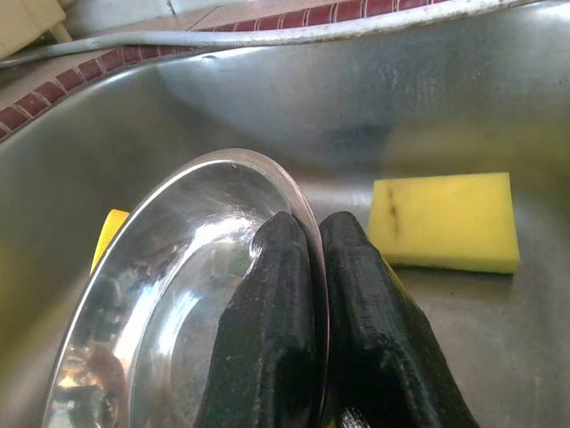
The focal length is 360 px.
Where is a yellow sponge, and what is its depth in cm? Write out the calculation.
Position in the image: (443, 221)
Edge pixels: (440, 176), (444, 268)
Apparent span = √((444 - 440)² + (268 - 176)²) = 92 px
Actual span ≈ 6.7 cm
Depth = focal length · actual span / apparent span = 360 · 6.7 / 92 = 26.2 cm
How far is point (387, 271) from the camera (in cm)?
7.0
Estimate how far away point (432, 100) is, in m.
0.22
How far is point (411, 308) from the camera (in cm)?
6.4
